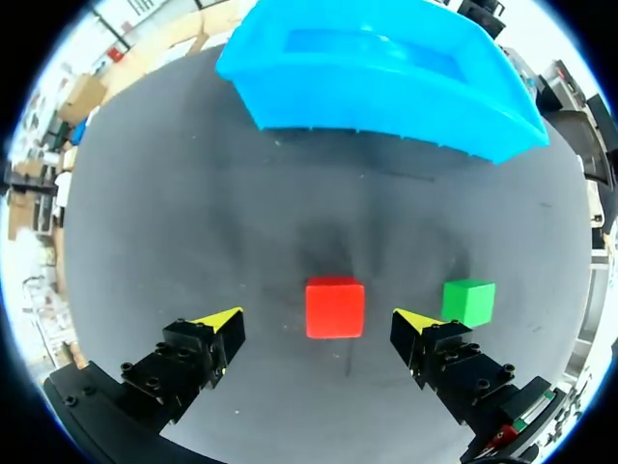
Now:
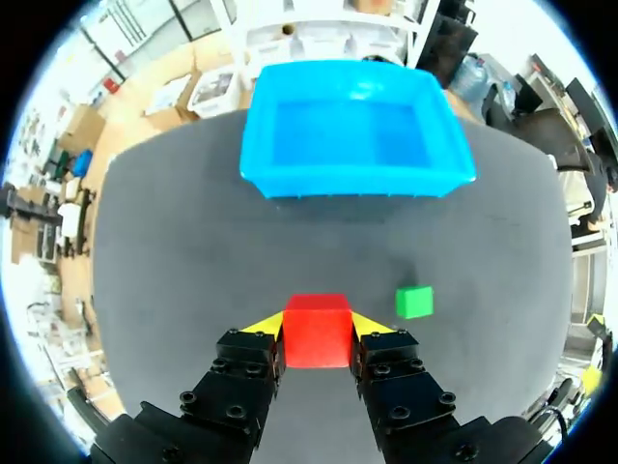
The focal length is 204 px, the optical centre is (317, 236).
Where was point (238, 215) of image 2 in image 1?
[214, 154]
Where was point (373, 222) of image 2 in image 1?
[417, 178]
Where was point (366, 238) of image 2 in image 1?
[407, 199]
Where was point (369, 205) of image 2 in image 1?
[412, 153]
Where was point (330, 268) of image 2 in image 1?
[351, 241]
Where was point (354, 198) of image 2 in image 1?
[391, 141]
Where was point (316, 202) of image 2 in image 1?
[334, 139]
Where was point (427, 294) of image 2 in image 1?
[486, 292]
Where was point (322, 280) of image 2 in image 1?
[335, 260]
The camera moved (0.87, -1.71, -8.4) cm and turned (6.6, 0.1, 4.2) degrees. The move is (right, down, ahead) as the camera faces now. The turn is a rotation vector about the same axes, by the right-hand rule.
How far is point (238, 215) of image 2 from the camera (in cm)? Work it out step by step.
Match in image 1: (214, 154)
Lens distortion: too large to triangulate
Depth by eye ≈ 22.5 cm
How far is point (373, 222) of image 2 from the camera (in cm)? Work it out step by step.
Match in image 1: (417, 178)
Lens distortion: too large to triangulate
Depth by eye ≈ 22.2 cm
